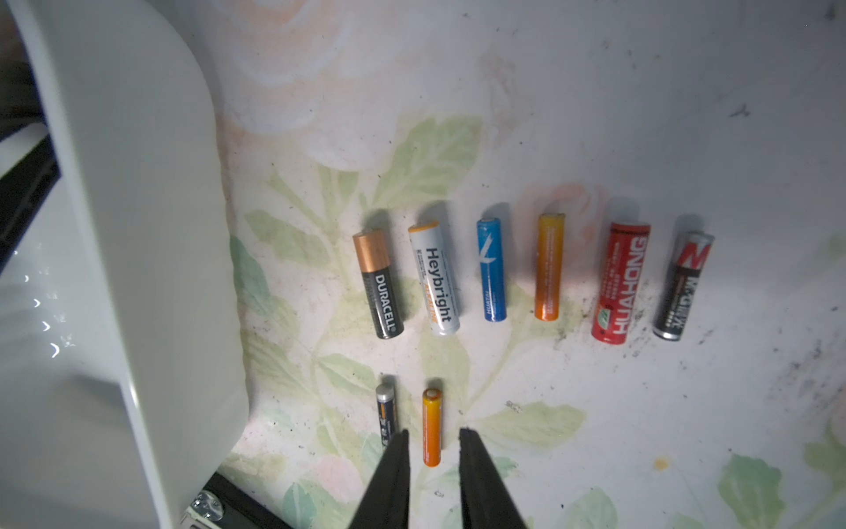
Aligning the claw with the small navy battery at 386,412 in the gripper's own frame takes 2.2cm to the left and 4.8cm down.
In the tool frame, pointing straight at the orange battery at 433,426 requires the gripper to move down.
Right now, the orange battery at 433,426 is 7.0cm from the gripper tips.
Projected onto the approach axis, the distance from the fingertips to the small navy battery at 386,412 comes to 4.9cm.
